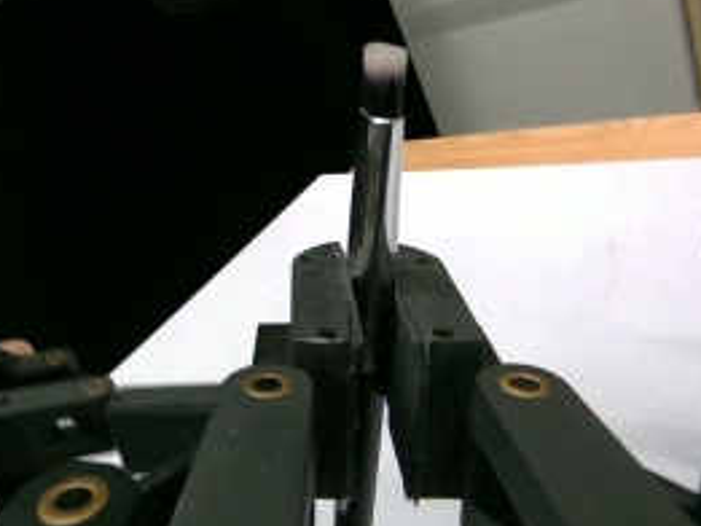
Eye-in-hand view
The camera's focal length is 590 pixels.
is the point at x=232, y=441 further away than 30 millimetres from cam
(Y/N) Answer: Y
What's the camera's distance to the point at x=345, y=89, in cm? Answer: About 159 centimetres
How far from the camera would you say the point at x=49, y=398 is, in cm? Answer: About 15 centimetres
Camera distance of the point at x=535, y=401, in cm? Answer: About 7 centimetres
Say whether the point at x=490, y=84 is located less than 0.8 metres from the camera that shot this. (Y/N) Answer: N
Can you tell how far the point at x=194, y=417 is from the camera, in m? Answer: About 0.13 metres
